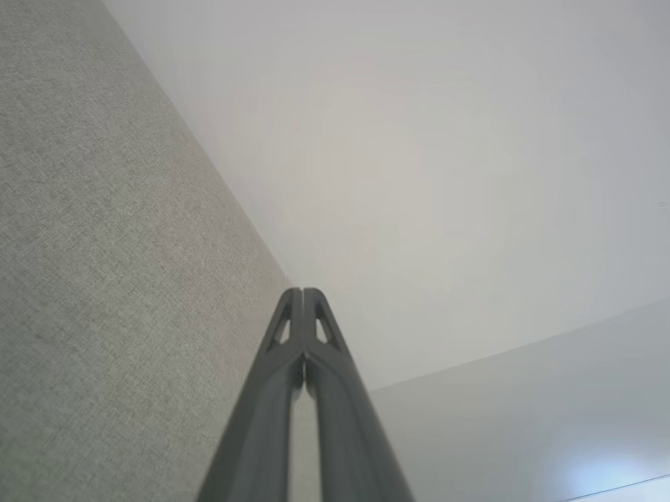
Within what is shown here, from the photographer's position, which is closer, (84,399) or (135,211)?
(84,399)

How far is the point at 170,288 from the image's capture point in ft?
0.72

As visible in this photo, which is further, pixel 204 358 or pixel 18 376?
pixel 204 358

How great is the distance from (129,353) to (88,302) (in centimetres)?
3.5

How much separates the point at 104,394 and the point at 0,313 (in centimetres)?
5.8

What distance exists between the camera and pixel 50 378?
13.8cm

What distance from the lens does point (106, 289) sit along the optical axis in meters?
0.18

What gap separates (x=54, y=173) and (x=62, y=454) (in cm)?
14.3

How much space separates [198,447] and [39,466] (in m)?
0.08

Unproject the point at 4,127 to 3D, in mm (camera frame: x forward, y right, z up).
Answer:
(159, -174, 65)

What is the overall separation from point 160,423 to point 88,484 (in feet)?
0.14

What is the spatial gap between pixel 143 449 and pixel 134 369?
1.54 inches

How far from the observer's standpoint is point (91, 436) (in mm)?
144

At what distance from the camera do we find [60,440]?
0.13 m

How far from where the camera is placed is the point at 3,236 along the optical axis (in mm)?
140

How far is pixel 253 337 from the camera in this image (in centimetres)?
28.1

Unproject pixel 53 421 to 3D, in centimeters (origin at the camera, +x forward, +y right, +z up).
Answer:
(13.3, -11.9, -7.3)

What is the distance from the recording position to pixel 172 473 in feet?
0.56

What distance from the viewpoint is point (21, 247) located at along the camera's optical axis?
14.5cm

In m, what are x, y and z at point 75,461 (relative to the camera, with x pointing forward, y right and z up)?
(0.135, -0.110, -0.090)

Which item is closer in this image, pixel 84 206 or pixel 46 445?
pixel 46 445
